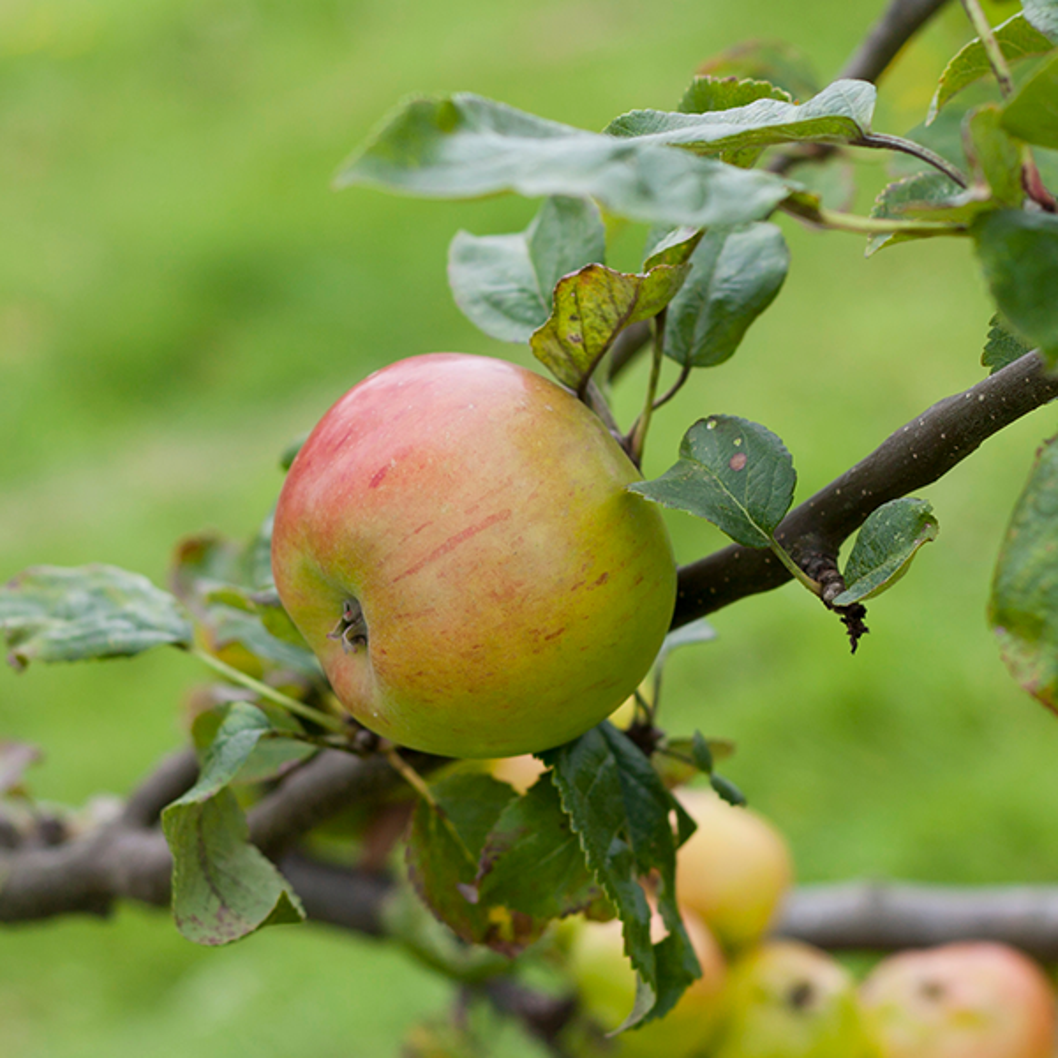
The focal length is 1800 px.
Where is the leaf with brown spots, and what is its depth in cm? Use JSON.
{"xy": [729, 478], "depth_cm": 32.6}
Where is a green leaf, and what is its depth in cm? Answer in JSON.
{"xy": [552, 164], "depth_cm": 26.0}
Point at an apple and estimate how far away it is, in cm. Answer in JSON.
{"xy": [473, 558], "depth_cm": 32.6}
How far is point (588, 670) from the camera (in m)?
0.34
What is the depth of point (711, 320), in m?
0.38
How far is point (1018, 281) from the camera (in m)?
0.27
